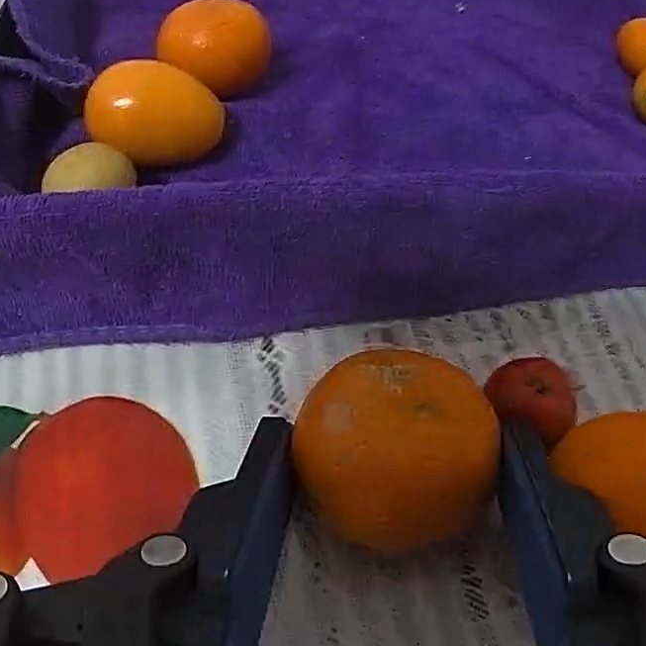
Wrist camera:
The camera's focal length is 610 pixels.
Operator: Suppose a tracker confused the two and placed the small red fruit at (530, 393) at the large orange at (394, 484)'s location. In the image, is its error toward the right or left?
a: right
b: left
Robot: b: left
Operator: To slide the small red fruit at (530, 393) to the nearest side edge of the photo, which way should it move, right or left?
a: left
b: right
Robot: b: right
